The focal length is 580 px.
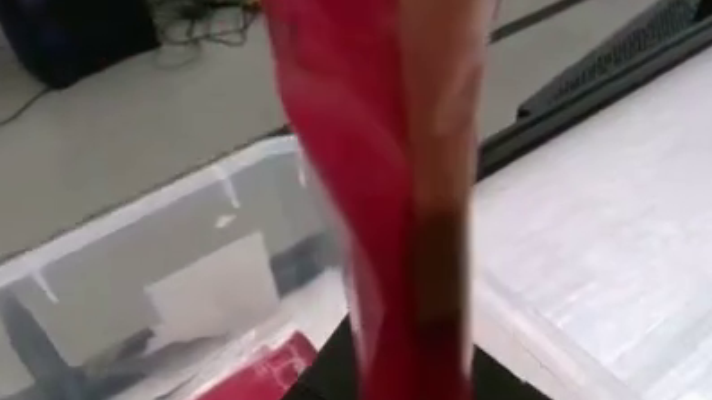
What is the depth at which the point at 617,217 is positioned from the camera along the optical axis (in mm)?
435

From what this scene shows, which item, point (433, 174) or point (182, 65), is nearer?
point (433, 174)

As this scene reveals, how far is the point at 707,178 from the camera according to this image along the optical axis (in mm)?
457

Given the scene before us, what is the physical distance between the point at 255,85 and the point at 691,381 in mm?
2253

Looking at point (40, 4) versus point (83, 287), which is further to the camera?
point (40, 4)

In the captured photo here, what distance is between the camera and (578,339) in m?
0.365

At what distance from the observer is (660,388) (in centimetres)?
33.8

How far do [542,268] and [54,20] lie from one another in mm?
2644

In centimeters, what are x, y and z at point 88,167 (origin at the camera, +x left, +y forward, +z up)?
(98.7, 213.0, 11.8)

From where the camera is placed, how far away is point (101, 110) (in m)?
2.391

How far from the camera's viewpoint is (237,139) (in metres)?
2.181

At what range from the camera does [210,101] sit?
7.785ft

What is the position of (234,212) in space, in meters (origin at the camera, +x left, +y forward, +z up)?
(0.057, 0.272, -0.006)

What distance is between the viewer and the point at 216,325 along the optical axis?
0.304m

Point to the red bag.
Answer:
(377,176)

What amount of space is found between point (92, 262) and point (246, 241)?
72 mm

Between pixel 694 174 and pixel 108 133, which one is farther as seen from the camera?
pixel 108 133

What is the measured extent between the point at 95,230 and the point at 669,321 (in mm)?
342
